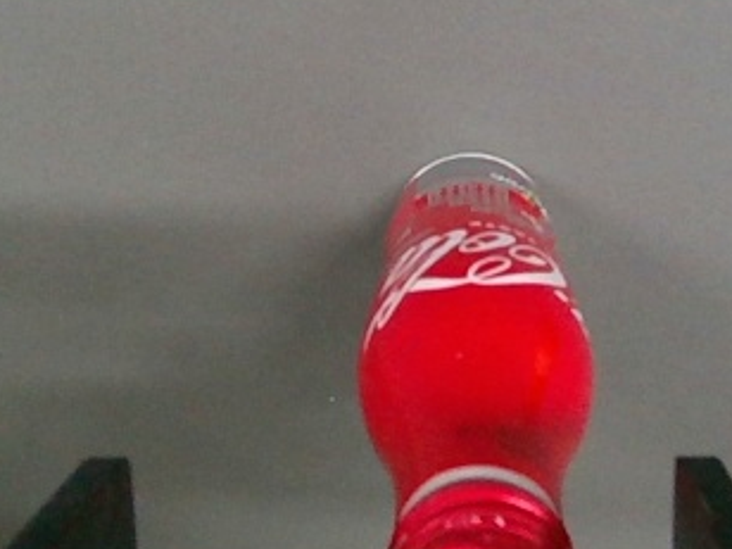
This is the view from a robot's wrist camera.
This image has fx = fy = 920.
In camera coordinates, the coke bottle @ [476, 421] has a depth of 17.2 cm.
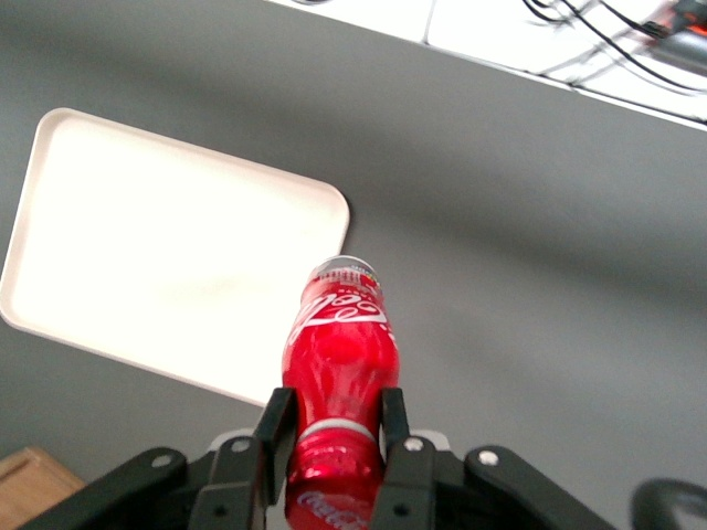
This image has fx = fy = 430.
In camera coordinates, the bottle @ [337, 352] has a depth of 15.6 cm.
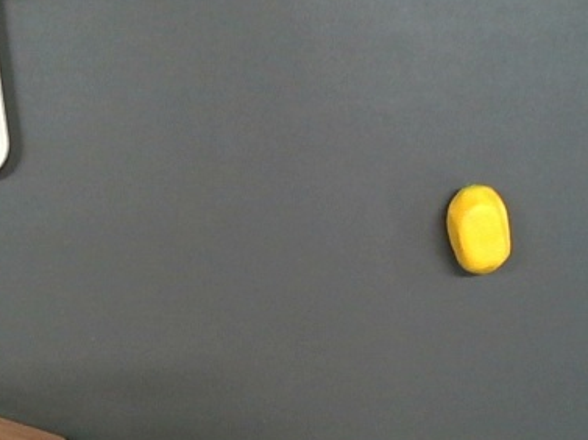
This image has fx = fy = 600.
In camera coordinates, pixel [206, 110] has a depth of 56.6 cm.
